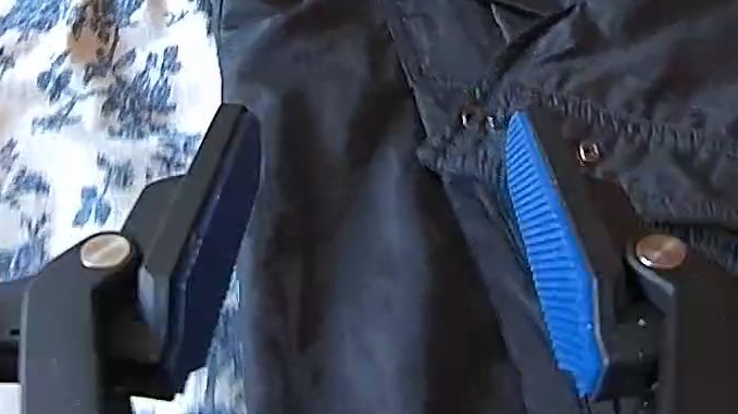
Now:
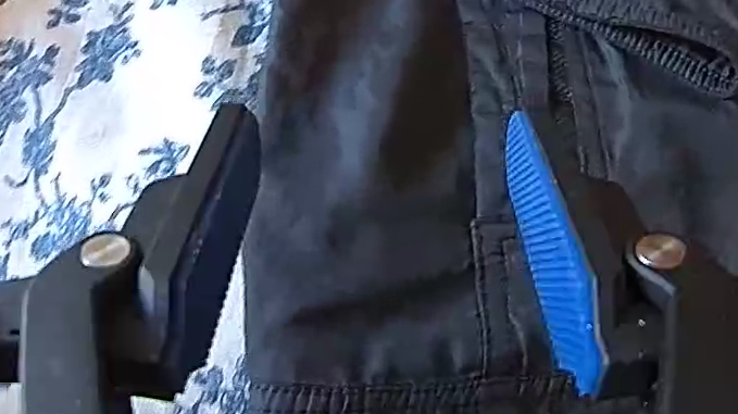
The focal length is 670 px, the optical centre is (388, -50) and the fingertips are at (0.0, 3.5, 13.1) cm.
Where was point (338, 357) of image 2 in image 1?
out of view
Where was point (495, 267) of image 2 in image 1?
out of view
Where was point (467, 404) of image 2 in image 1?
out of view
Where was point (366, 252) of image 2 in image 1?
out of view
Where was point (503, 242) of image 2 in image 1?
out of view
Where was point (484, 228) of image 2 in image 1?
out of view
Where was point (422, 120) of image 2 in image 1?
[452, 363]
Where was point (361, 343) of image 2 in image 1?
out of view
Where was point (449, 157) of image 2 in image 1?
[496, 404]
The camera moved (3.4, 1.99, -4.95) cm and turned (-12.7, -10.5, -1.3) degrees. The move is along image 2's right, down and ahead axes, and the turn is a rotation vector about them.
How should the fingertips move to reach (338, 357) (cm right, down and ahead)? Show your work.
In image 1: out of view, so can't triangulate
Depth ≈ 15.3 cm
Right of the camera ≈ -1.3 cm
Down from the camera ≈ 10.7 cm
Offset = (right, down, depth) - fingertips = (-1.3, 10.7, 15.3) - (0.0, 3.5, 13.1) = (-1.3, 7.2, 2.2) cm
If I closed now, would that point be between the fingertips? no
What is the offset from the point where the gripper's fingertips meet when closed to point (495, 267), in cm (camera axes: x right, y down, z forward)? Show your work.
In image 1: out of view, so can't triangulate
Depth ≈ 17.6 cm
Right of the camera ≈ 3.1 cm
Down from the camera ≈ 9.2 cm
Offset = (right, down, depth) - fingertips = (3.1, 9.2, 17.6) - (0.0, 3.5, 13.1) = (3.1, 5.7, 4.5) cm
If I closed now, would that point be between the fingertips? no
